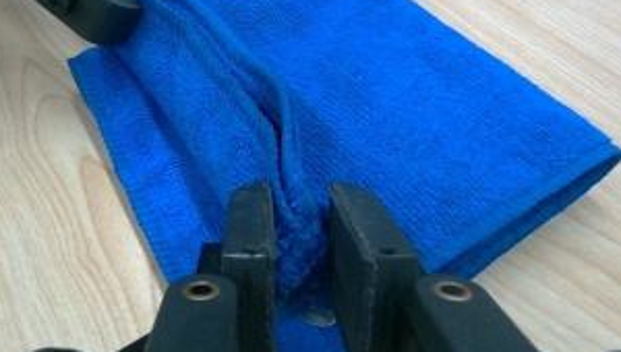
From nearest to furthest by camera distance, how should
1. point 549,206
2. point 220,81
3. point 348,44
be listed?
point 220,81 → point 549,206 → point 348,44

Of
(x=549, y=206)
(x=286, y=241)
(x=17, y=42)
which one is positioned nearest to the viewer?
(x=286, y=241)

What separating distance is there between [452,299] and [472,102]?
0.11m

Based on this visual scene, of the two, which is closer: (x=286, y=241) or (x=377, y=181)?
(x=286, y=241)

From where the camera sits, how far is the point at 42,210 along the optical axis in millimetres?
152

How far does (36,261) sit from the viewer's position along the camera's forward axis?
0.461 feet

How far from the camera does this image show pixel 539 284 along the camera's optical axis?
149 mm

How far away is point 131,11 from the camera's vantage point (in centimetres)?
15.0

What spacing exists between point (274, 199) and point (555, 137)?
0.10 meters

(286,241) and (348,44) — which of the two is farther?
(348,44)

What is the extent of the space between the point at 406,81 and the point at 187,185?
0.283 ft

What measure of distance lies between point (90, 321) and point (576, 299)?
15.0 cm

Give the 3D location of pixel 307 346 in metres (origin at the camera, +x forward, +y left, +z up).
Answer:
(0.107, 0.001, -0.041)

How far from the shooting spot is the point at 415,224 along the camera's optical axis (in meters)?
0.12

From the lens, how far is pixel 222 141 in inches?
4.63

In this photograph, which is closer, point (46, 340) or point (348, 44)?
point (46, 340)

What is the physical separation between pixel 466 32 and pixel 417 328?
189mm

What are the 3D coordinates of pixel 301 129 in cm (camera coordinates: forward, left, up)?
(14.8, 0.3, 1.5)

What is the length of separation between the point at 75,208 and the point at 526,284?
15.4 cm

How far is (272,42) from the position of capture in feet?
0.59

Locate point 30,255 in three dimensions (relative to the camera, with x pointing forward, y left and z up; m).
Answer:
(0.142, 0.095, -0.027)

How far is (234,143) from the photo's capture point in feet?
0.38

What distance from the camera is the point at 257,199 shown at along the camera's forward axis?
3.60 inches
